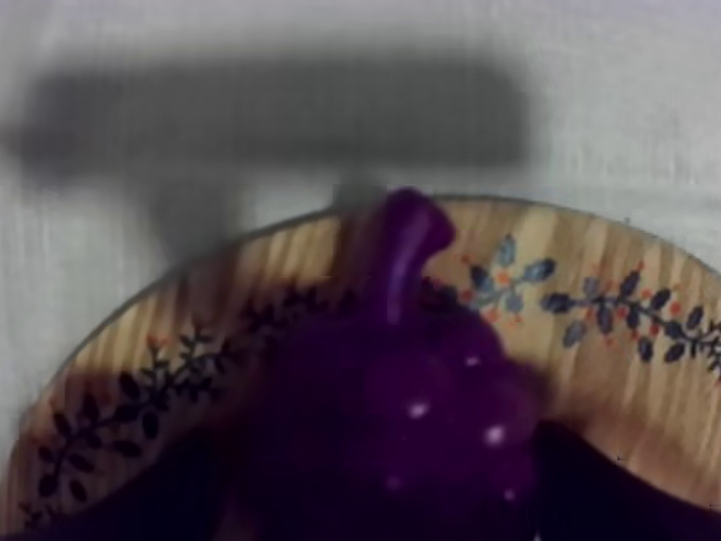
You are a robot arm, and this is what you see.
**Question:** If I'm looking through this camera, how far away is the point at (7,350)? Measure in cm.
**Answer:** 15.8 centimeters

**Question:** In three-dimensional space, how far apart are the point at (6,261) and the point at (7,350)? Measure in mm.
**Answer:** 30 millimeters

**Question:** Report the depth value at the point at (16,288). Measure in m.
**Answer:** 0.157 meters

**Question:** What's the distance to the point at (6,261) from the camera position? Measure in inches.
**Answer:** 6.1 inches

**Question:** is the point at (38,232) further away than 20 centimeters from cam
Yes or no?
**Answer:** no

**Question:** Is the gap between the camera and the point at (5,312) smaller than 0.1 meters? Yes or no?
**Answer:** no

